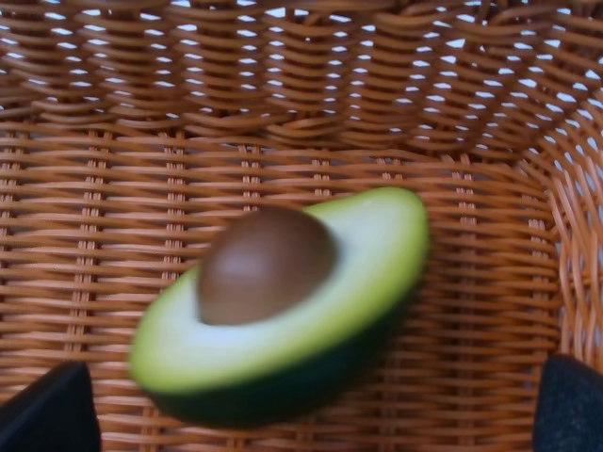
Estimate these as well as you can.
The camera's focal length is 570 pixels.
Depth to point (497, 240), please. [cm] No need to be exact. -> 21 centimetres
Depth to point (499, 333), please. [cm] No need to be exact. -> 21 centimetres
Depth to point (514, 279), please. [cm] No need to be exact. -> 21 centimetres
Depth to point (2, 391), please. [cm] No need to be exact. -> 21 centimetres
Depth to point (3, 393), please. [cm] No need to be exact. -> 21 centimetres
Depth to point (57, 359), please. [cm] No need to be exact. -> 21 centimetres
